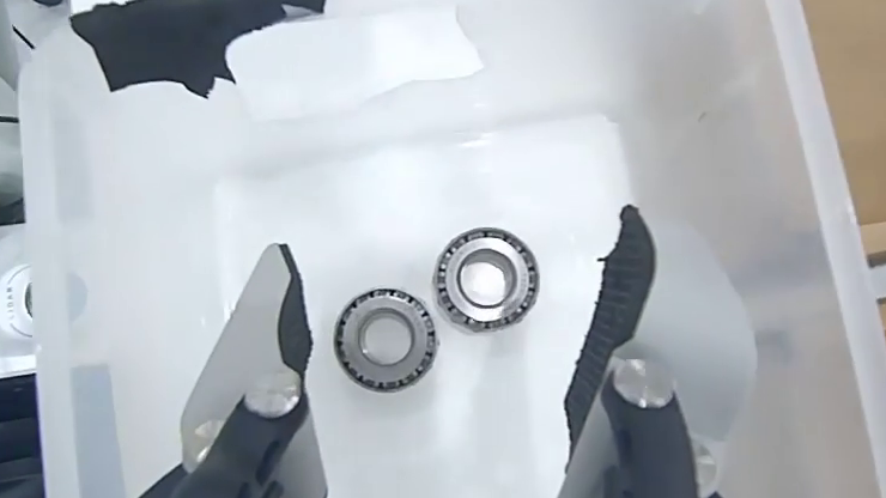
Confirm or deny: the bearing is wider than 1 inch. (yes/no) Yes
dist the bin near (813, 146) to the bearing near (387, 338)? 5.8 inches
